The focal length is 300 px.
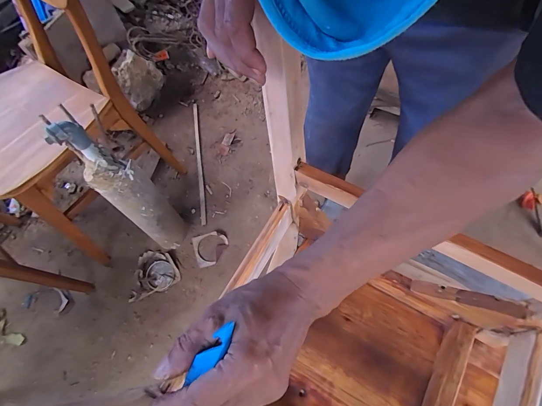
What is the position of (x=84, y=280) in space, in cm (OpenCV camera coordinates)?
(-66.4, 27.5, 107.8)

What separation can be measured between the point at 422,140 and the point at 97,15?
136.0cm

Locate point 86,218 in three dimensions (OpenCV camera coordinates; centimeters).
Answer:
(-73.1, 6.2, 120.0)

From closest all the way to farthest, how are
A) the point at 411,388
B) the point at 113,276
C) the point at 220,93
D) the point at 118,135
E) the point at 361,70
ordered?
1. the point at 411,388
2. the point at 361,70
3. the point at 113,276
4. the point at 118,135
5. the point at 220,93

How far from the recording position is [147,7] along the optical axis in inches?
58.87

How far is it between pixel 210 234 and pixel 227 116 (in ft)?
1.95

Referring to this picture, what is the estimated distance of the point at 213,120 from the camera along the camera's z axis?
1.39 m

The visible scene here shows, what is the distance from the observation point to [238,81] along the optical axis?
4.842 feet

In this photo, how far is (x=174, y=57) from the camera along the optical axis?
154.9 centimetres

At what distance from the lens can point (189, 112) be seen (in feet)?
4.65

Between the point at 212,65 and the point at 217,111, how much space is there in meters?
0.29

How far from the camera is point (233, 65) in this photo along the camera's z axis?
10.95 inches

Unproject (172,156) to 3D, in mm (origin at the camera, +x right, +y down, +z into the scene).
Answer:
(-398, -190, 1223)

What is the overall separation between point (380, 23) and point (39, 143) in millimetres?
907

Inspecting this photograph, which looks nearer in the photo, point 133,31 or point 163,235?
point 163,235

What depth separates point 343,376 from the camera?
0.47 meters

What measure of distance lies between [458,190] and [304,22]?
6.56 inches

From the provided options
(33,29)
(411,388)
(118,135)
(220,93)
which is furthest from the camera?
(220,93)

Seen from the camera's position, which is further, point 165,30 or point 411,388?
point 165,30

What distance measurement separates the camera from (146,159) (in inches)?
48.64

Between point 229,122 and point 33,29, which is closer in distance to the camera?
point 33,29

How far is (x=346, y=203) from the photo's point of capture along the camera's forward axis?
0.40m

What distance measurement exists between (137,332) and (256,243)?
769 mm
